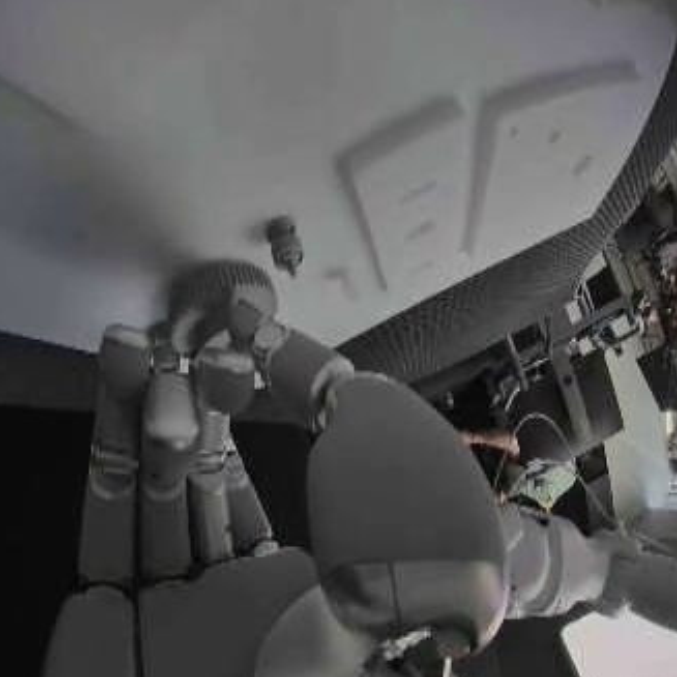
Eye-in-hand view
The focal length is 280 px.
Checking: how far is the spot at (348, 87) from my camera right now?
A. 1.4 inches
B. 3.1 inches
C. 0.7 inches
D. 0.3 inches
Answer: B.
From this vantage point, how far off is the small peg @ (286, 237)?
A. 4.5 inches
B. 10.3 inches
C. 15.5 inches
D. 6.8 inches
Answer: A.
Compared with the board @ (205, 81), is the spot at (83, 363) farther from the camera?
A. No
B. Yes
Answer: B.
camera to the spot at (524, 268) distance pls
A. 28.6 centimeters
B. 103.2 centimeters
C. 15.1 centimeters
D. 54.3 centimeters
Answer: A.
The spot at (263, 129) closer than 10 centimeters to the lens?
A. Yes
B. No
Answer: A.
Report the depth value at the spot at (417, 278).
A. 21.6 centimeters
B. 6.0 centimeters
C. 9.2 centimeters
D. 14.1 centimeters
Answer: A.
